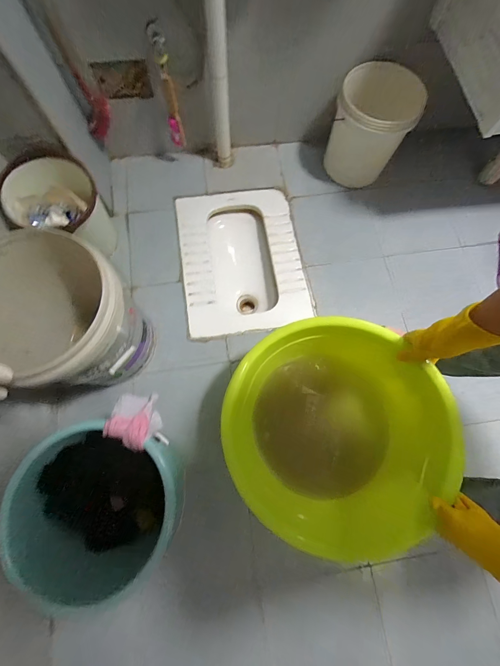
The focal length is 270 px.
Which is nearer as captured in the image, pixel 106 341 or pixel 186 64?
pixel 106 341

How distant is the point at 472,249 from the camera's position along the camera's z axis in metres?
0.996

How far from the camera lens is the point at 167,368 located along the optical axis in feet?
2.770

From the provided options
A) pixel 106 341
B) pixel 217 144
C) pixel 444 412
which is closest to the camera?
pixel 106 341

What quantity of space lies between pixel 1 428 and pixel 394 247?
1.281 m

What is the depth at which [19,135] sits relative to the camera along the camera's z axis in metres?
0.689

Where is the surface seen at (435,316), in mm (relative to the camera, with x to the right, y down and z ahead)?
(614, -53, 885)

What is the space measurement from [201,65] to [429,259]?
3.187 ft

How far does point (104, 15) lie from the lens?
2.166 ft

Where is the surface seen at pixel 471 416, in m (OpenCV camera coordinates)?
(0.707, 0.266, 0.852)

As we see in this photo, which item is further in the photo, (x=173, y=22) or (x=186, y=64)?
(x=186, y=64)

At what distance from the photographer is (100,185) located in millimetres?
930

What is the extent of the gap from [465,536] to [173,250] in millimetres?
1121

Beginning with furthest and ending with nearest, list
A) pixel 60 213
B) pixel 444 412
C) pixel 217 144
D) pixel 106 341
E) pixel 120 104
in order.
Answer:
pixel 217 144 → pixel 120 104 → pixel 60 213 → pixel 444 412 → pixel 106 341

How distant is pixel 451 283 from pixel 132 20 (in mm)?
1211

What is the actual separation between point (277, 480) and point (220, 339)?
0.441 metres

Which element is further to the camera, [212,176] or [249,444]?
[212,176]

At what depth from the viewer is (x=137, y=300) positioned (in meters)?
0.892

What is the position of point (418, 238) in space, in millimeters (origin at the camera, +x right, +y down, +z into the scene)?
(637, -358, 1012)

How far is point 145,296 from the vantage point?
90.0cm

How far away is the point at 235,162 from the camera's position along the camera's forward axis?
1045 millimetres

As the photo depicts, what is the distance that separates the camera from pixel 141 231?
102.2cm

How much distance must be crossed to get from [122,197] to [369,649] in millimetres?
1596
